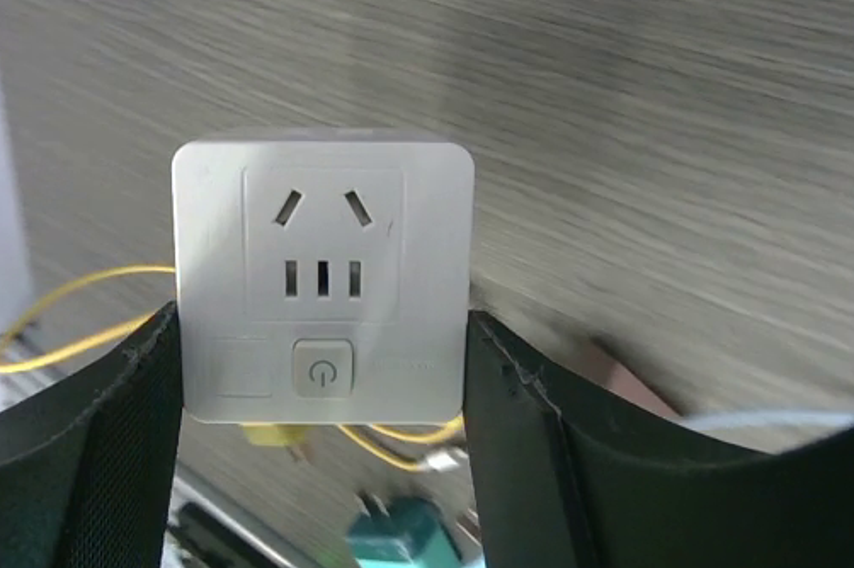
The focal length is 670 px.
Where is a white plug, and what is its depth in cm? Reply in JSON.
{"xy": [324, 238], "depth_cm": 12.6}
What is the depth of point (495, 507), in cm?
11.9
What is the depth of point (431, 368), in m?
0.13
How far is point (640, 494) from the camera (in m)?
0.07
